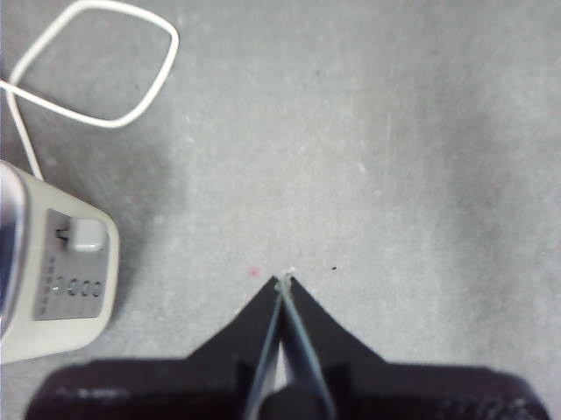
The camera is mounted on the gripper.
Estimate the button's real width, not how big it looks in the image.
0.026 m
how far away is the button from the camera in this shot
0.315 m
Longest visible extent of the button?
0.037 m
